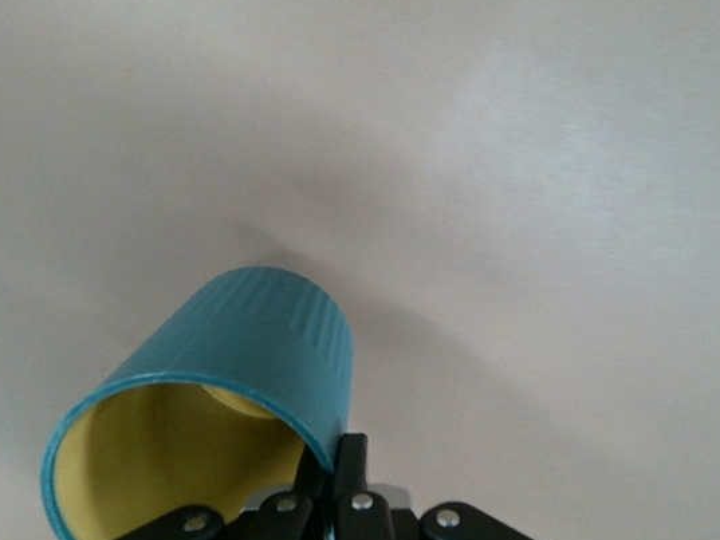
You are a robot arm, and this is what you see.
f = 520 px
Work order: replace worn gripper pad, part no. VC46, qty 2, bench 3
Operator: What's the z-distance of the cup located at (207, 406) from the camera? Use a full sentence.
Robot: From the viewpoint of this photo, the cup located at (207, 406) is 228mm away.
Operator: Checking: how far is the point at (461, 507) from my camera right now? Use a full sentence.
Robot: The camera sees the point at (461, 507) at a depth of 111mm.
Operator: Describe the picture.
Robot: A black gripper holds a tilted, cup-like object, blue outside and yellow inside, against a plain pale grey surface.
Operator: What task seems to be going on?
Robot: The gripper seems to be picking up or placing a cup-like object.
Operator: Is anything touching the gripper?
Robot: Yes, a cup-like object is at the gripper's jaws.
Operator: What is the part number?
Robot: VC46
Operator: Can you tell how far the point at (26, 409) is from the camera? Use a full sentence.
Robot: In this image, the depth of the point at (26, 409) is roughly 334mm.
